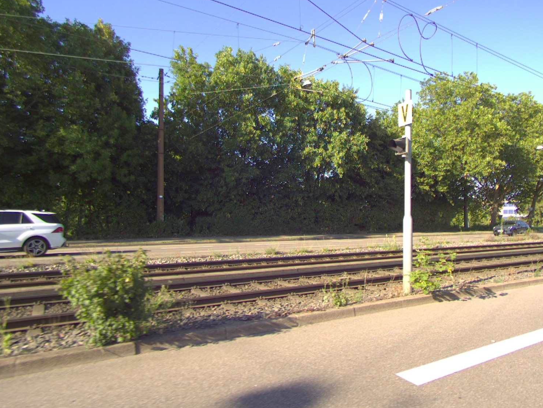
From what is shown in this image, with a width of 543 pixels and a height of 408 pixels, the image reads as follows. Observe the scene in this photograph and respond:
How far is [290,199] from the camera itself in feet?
104

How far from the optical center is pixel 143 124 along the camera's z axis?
25.8m

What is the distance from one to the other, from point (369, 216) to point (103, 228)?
25.1 metres

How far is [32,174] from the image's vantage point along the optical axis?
81.3 feet

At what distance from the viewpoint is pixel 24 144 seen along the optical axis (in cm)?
2182

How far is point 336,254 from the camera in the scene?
13.3 metres

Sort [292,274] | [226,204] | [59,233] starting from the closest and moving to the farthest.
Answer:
[292,274]
[59,233]
[226,204]

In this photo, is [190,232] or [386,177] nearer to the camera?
[190,232]

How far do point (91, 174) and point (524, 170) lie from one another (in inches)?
1827

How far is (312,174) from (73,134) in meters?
19.8

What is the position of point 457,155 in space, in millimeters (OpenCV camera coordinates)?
(24590, -6186, 47245)

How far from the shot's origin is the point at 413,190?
40486 millimetres

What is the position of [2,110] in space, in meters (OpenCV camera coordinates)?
(-16.92, -5.67, 22.88)

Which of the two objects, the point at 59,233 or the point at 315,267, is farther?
the point at 59,233

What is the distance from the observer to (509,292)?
6.72m

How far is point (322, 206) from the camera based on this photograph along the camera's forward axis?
3368 centimetres

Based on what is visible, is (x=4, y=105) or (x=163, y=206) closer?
(x=4, y=105)

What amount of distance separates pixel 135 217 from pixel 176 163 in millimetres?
5989

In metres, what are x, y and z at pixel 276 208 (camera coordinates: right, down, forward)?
(0.47, 0.36, 31.25)

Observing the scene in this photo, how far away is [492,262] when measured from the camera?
10505mm

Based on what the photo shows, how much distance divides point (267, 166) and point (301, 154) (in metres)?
3.20

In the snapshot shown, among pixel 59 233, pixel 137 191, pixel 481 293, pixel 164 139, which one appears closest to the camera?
pixel 481 293

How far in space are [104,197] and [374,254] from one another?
61.3 feet
